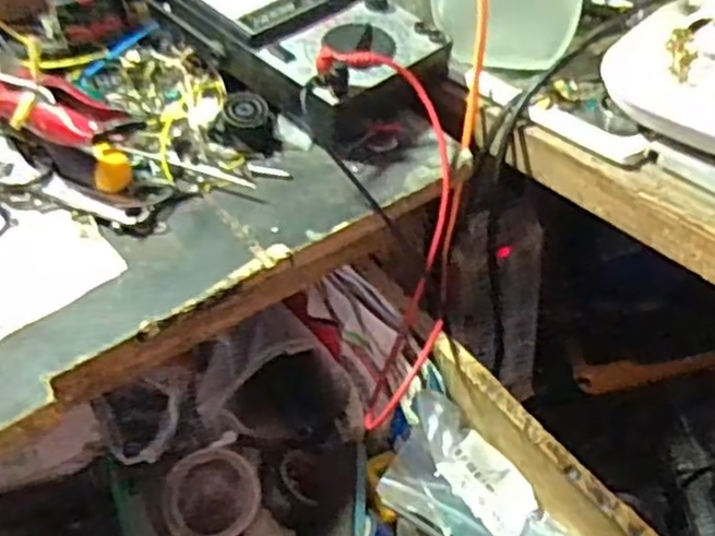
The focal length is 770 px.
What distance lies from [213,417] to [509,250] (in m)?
0.247

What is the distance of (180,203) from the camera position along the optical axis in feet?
1.496

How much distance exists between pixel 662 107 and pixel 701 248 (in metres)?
0.078

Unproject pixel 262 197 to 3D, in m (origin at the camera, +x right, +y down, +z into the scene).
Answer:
(-0.057, -0.042, 0.459)

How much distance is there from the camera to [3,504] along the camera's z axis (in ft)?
1.551

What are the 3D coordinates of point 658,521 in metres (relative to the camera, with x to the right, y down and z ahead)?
(0.276, 0.232, 0.703)

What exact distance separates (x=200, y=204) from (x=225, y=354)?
0.097 metres

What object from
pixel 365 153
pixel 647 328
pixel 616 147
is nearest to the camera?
pixel 616 147

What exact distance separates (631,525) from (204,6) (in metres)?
0.391

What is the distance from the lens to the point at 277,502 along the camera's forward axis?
493 mm

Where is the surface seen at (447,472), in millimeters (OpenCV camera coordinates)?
(53, 120, 451)

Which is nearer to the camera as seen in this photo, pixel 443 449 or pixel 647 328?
pixel 443 449

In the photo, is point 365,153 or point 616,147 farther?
point 365,153

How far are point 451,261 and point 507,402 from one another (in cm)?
14.4

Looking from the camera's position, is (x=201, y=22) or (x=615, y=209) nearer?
(x=615, y=209)

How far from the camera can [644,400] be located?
2.436ft

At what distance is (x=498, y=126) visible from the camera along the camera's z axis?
1.586ft

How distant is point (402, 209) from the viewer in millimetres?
452

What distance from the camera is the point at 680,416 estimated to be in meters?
0.727

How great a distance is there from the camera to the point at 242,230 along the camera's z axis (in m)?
0.435

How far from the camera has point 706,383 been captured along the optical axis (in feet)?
2.364

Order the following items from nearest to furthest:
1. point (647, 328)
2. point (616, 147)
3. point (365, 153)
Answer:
point (616, 147)
point (365, 153)
point (647, 328)

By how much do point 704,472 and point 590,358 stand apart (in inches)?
5.94
